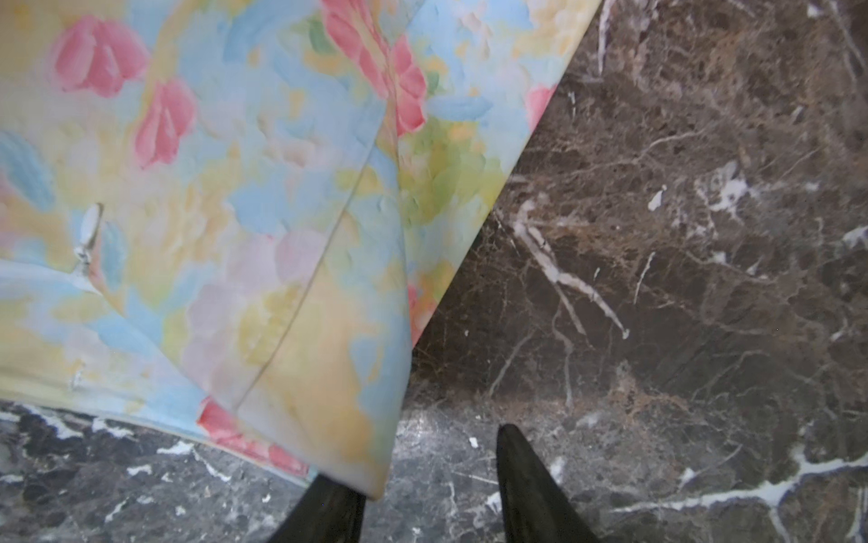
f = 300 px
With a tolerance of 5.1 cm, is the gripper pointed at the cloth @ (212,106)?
Nope

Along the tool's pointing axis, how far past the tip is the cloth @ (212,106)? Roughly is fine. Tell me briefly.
Looking down the gripper's axis, the fingertips are behind the cloth @ (212,106) by 2 in.

